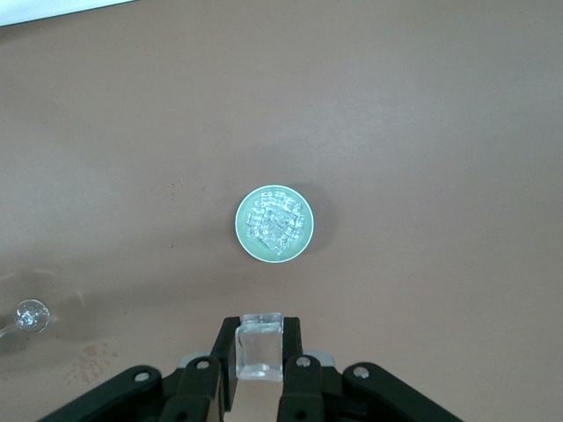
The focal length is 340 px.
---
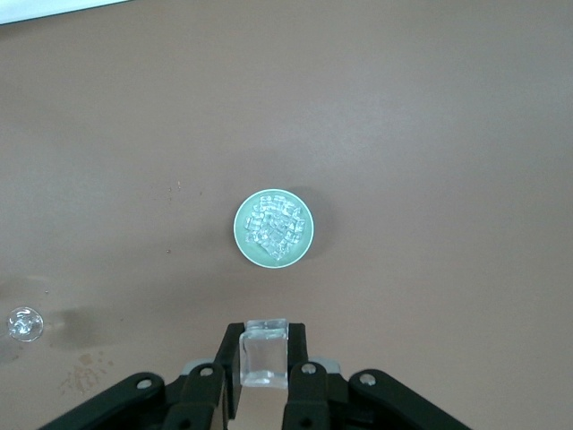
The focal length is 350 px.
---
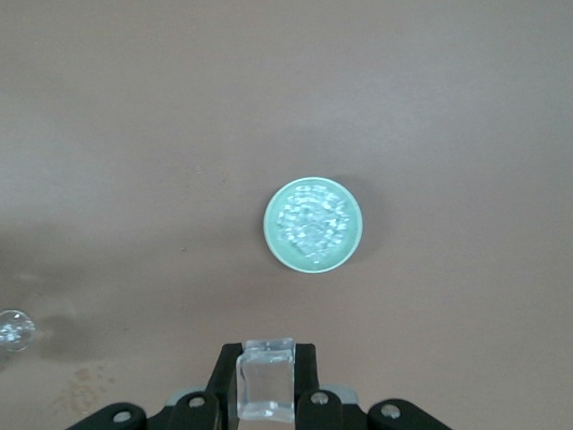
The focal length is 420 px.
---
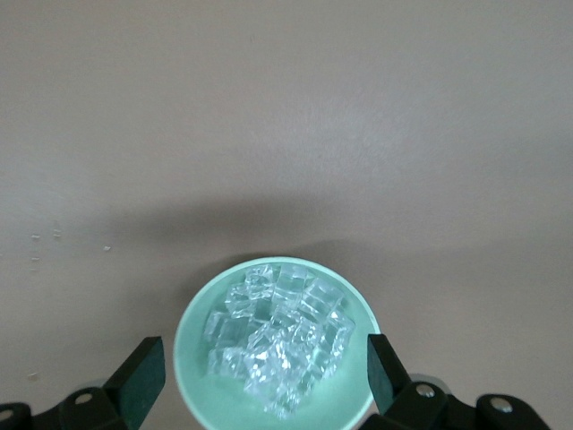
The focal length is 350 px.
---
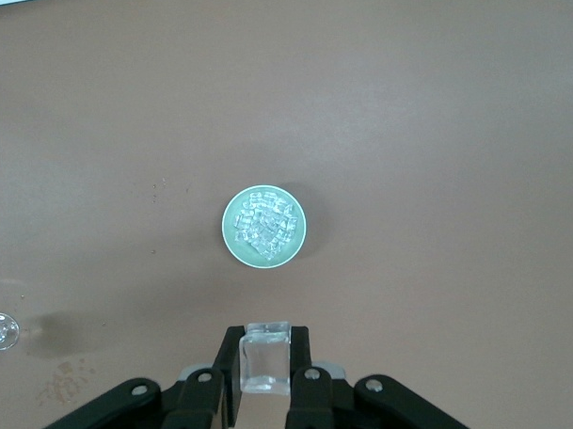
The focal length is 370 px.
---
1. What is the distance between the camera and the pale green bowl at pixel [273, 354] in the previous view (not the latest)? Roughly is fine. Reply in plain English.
It's roughly 25 cm from the lens.
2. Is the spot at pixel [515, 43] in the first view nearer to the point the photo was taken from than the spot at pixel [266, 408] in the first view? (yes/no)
yes
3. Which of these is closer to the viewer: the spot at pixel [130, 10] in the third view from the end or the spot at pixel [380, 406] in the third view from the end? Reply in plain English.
The spot at pixel [380, 406] in the third view from the end is the nearer one.
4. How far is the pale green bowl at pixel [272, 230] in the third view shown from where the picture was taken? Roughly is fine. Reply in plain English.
That's 60 cm.
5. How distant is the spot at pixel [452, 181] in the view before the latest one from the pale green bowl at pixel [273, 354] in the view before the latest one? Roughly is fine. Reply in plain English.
About 19 cm.
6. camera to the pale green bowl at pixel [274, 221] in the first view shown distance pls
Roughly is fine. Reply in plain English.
Looks like 61 cm.
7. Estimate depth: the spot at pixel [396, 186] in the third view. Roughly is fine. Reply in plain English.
Depth: 61 cm.
